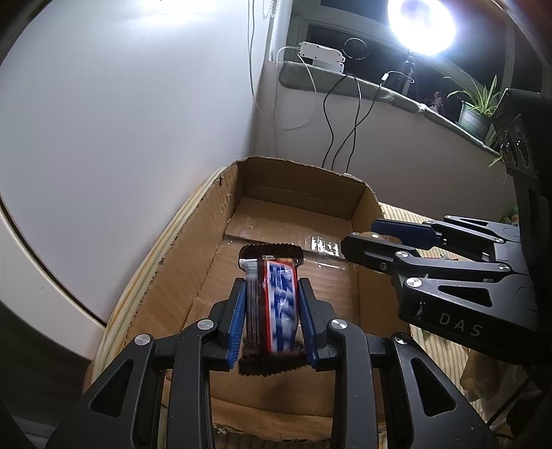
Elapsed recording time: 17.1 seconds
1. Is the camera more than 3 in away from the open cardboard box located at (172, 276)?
Yes.
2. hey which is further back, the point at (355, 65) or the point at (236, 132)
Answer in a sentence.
Given the point at (355, 65) and the point at (236, 132), the farther one from the lens is the point at (355, 65).
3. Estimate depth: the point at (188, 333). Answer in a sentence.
The range from the camera to the point at (188, 333) is 2.8 in.
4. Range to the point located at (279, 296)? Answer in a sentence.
Judging by eye, the point located at (279, 296) is 4.1 in from the camera.
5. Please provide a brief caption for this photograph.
Black gripper at an open cardboard box
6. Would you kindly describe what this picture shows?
A black gripper holds an item with a dark, red and white label over an open cardboard box, with another black mechanical arm at the right and a bright ring-shaped light, cables and a potted plant in the background.
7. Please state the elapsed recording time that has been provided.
17.1 seconds
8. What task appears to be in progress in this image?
Placing or retrieving a packaged item
